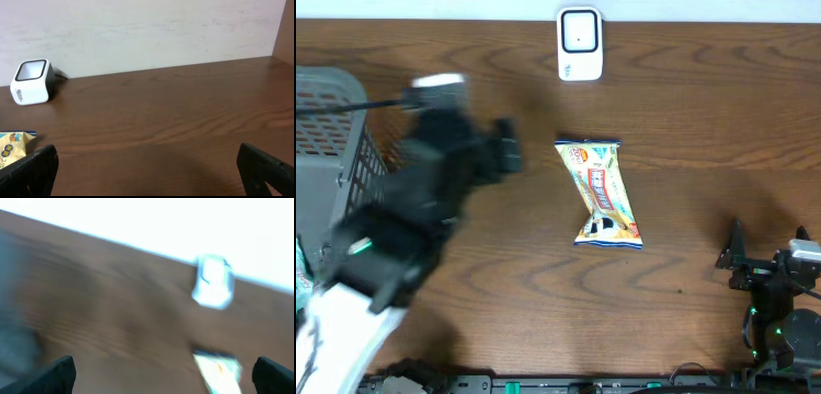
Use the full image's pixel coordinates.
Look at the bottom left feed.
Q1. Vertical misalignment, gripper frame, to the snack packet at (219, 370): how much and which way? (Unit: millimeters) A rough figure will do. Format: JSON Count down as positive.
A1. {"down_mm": 254}

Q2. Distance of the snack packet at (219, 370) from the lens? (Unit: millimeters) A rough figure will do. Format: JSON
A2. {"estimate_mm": 424}

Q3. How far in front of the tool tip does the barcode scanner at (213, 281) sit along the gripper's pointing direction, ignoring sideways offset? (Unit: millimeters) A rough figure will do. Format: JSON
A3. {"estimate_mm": 401}

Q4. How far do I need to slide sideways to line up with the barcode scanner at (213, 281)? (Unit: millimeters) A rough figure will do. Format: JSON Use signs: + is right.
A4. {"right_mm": 135}

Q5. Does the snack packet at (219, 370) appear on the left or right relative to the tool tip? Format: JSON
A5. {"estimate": "right"}

